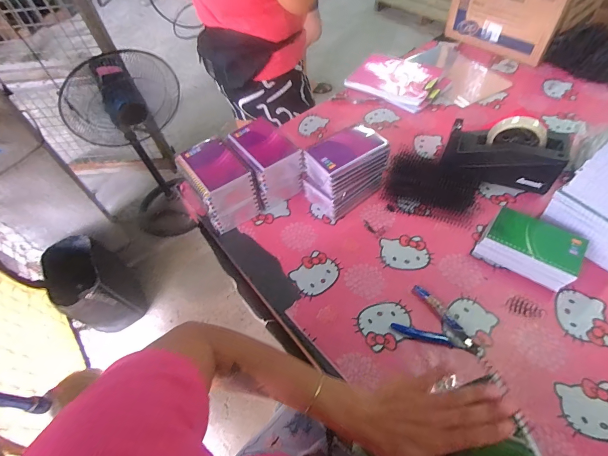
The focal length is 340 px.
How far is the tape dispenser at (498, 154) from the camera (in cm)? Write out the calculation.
Endpoints: (449, 136), (568, 162)
Real size ≈ 23.2 cm
Size in pixels = sqrt((568 - 449)^2 + (162 - 136)^2) = 122 px
Distance from the camera = focal length * real size / size in pixels = 340 * 23.2 / 122 = 64.7 cm
